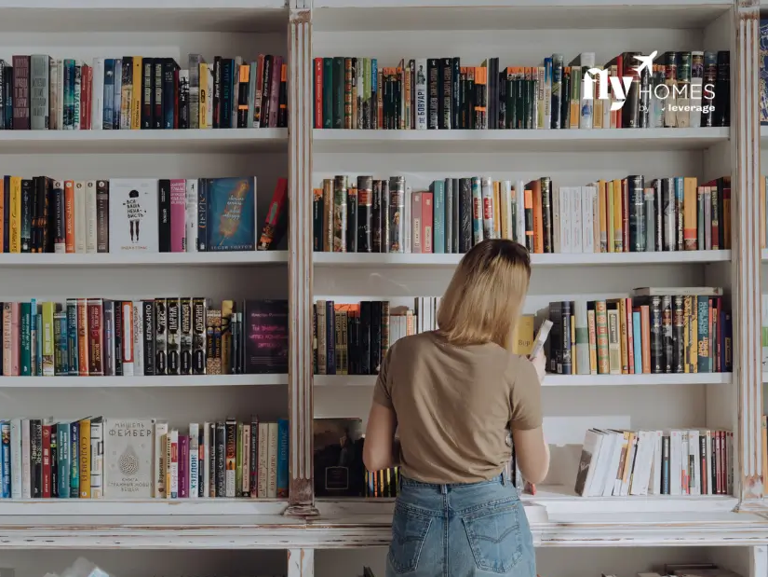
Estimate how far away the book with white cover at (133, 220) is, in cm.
237.3
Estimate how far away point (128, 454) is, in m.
2.357
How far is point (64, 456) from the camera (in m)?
2.338
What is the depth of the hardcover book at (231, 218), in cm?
238.5
